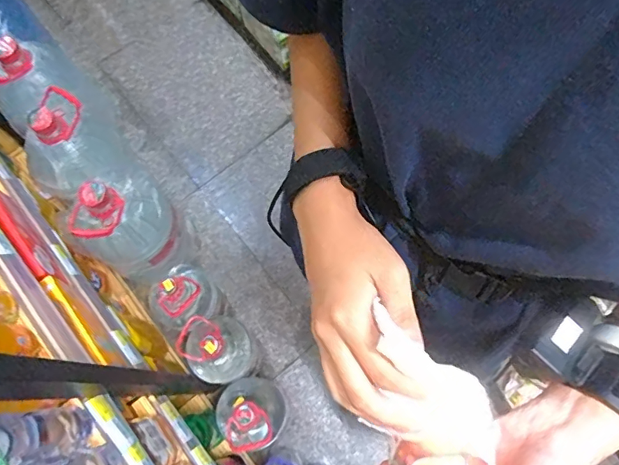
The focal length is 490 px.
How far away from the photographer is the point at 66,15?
5.364 feet

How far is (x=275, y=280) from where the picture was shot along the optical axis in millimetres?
1394

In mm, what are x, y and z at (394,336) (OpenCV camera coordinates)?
(51, 62, 293)

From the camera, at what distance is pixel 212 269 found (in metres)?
1.38

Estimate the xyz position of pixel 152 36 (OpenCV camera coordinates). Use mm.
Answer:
(-528, -659, 1654)

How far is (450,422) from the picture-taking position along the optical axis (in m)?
0.30

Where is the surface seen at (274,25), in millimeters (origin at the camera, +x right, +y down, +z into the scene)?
(-26, -156, 370)

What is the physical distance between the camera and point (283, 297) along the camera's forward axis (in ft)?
4.52

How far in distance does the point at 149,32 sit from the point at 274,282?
969 mm

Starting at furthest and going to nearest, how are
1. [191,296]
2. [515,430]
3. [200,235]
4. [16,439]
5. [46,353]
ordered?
[200,235], [191,296], [46,353], [16,439], [515,430]

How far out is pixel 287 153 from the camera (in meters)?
1.51

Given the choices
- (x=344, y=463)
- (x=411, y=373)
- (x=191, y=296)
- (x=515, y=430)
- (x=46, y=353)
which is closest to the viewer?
(x=411, y=373)

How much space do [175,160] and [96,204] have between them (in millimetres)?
487

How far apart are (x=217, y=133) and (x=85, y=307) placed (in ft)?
2.64

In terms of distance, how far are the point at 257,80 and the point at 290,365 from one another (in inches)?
35.28

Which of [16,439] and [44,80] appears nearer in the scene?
[16,439]

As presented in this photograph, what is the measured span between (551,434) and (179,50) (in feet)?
5.24

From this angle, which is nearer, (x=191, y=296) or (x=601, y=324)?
(x=601, y=324)

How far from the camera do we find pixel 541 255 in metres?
0.29

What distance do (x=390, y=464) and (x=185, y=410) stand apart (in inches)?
37.31

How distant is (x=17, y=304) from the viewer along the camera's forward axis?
650 mm

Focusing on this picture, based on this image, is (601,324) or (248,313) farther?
(248,313)

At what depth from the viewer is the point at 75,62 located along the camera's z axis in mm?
1510
